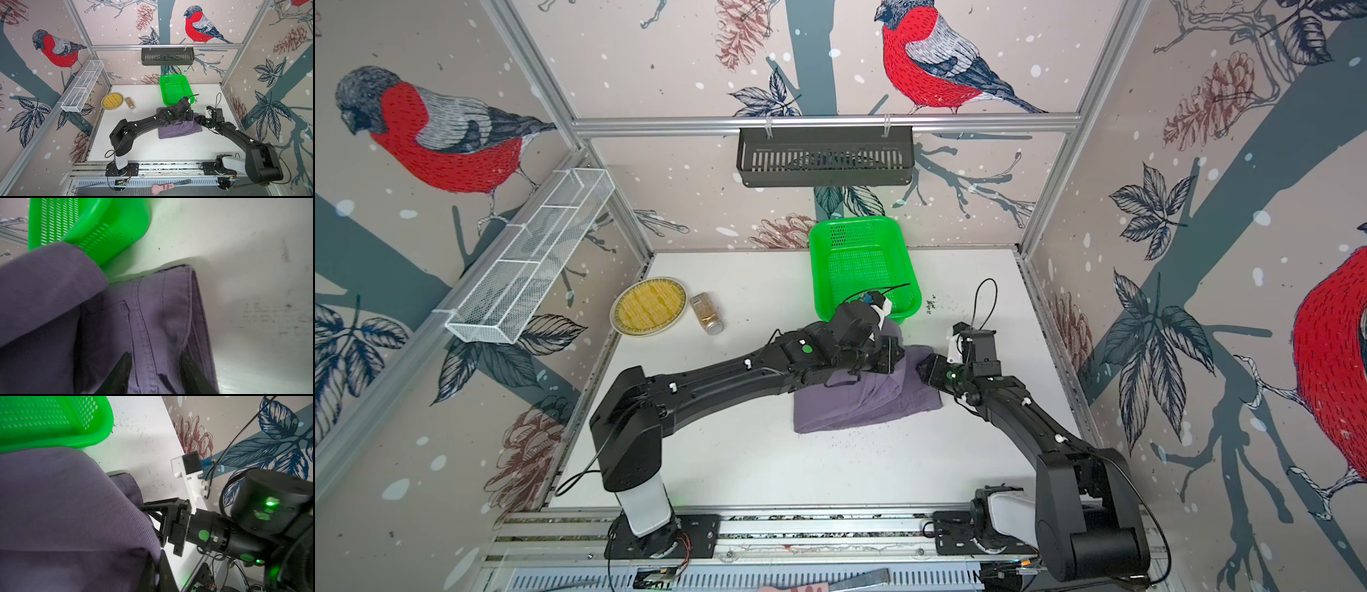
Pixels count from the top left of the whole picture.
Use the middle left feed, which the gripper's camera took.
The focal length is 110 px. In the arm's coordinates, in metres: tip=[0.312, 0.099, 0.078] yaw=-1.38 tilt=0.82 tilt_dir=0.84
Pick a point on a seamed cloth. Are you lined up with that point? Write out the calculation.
Seamed cloth: pixel (152, 308)
Going straight down, the gripper lands at: (164, 352)
Offset right in the image ≈ -0.013 m
Offset up in the image ≈ 0.040 m
Image right, in the arm's axes = (cos(yaw), sin(yaw)) = (cos(-1.38), sin(-1.38)) = (0.190, -0.982)
Image up, in the arm's axes = (-sin(yaw), cos(yaw)) = (0.982, 0.190)
Move = offset right × image right + offset up × image up = -0.013 × (0.190, -0.982) + 0.040 × (0.982, 0.190) = (0.037, 0.020) m
Target = tip + move = (0.312, 0.099) + (0.037, 0.020) = (0.349, 0.119) m
Distance to move = √(0.037² + 0.020²) = 0.042 m
Lined up (within 0.02 m)? 0.042 ≥ 0.02, so no
